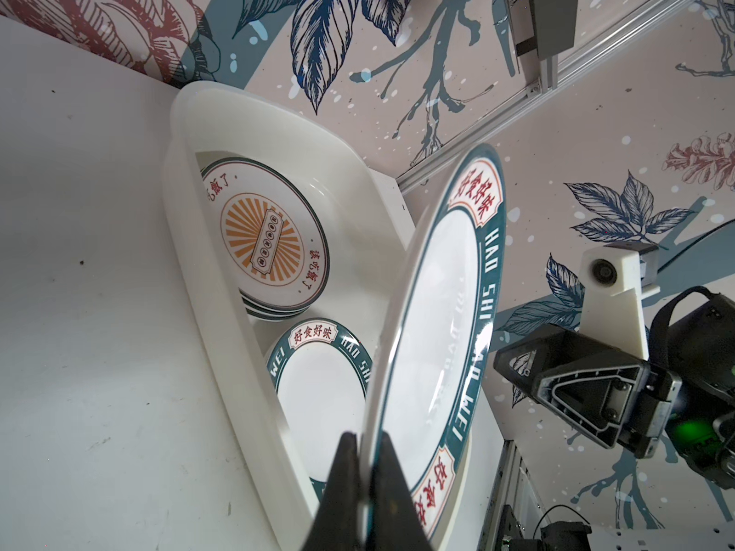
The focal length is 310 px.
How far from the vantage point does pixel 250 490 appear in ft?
0.864

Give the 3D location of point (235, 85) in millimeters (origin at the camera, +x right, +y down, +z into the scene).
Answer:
(-182, -247, 420)

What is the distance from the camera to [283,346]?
31.7 centimetres

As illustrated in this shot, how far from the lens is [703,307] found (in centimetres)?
27.5

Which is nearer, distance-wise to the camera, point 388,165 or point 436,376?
point 436,376

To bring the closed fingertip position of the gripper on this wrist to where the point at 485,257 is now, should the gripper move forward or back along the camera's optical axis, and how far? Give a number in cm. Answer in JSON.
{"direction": "forward", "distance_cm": 9.5}

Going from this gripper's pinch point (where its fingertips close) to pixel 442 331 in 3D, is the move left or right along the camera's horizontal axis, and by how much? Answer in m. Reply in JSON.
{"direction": "right", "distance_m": 0.043}

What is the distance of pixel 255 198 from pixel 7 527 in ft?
0.989

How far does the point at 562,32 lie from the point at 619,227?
499 mm

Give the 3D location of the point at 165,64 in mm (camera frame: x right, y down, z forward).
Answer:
(-238, -233, 355)

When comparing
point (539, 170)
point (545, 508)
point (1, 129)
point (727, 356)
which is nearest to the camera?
point (1, 129)

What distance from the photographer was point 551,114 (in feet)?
2.395

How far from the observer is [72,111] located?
0.263 m

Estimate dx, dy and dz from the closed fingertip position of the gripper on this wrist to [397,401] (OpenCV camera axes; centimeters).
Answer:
(1.5, 0.1, 3.8)

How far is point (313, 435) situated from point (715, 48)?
936 mm

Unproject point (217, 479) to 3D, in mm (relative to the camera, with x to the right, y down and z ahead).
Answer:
(-120, 151, 247)

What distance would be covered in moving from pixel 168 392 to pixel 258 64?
1.285 ft

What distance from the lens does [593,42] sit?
66.2 cm

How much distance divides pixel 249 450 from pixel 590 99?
88.9cm

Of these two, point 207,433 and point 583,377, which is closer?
point 583,377

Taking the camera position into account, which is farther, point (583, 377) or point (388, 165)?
point (388, 165)

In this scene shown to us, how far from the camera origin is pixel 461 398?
197 millimetres

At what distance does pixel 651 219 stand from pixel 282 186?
2.417ft

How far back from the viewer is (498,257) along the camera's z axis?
0.201m

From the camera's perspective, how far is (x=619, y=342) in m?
0.257

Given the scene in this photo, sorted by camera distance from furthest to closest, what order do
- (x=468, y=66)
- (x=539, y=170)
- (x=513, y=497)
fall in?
(x=539, y=170) > (x=513, y=497) > (x=468, y=66)

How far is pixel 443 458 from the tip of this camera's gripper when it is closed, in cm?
11.2
